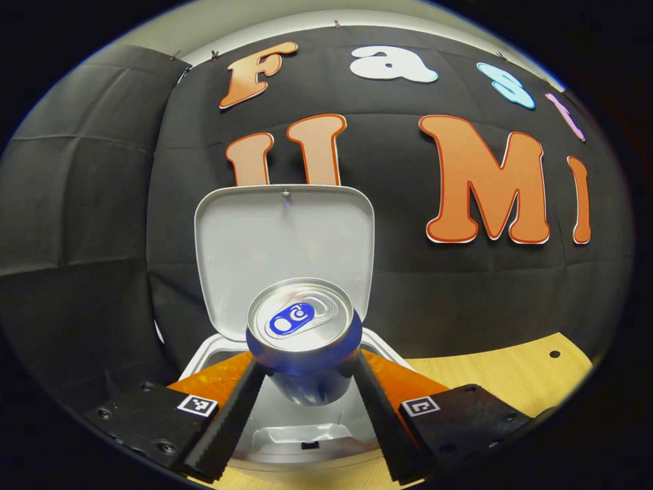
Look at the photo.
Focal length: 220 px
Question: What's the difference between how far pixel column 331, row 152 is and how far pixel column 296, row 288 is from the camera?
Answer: 34.8cm

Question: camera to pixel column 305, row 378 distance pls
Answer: 9.5cm

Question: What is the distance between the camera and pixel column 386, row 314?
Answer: 54.7cm

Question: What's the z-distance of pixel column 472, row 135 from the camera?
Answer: 36.5cm

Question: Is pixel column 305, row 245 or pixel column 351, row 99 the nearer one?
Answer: Pixel column 305, row 245

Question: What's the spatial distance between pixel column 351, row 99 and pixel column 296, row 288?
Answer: 58.1cm

